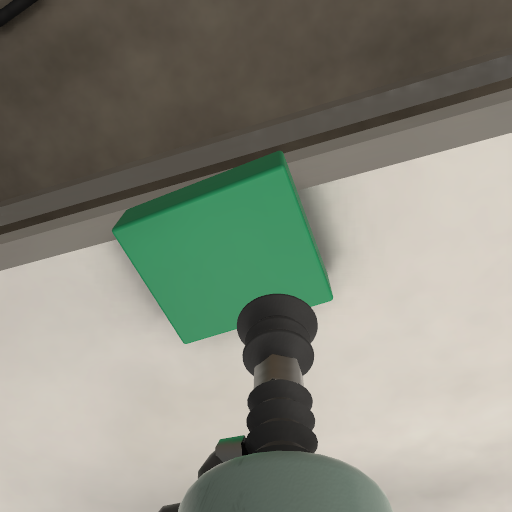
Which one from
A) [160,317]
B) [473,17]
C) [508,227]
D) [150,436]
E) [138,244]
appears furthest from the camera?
[473,17]

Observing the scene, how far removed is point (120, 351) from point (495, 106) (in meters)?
0.277

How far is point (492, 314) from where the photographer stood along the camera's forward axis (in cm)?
24.6

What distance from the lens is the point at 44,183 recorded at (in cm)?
103.3

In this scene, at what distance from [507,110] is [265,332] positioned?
0.664 ft

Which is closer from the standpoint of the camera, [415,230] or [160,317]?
[415,230]

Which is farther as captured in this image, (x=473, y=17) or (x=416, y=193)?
(x=473, y=17)

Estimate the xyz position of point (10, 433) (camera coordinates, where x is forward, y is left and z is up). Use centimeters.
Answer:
(31.4, 19.4, -14.0)

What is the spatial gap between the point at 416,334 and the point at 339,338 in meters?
0.049

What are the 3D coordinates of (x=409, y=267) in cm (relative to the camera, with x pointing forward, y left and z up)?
(23.1, -8.9, -0.7)

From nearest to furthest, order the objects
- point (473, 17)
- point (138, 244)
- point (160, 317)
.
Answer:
1. point (138, 244)
2. point (160, 317)
3. point (473, 17)

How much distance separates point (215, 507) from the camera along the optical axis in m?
0.061

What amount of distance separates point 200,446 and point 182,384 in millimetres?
71

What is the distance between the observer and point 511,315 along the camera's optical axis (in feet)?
0.809

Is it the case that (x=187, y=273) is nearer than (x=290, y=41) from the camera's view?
Yes

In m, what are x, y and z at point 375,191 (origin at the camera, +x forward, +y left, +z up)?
(0.208, -0.062, 0.034)

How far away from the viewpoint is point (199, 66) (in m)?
0.888

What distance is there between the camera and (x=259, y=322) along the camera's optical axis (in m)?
0.112

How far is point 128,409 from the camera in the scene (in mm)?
297

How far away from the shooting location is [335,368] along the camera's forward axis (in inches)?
10.71

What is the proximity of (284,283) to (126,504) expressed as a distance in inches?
11.62

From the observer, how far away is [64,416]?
0.993 ft

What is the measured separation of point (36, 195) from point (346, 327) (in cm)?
83.4
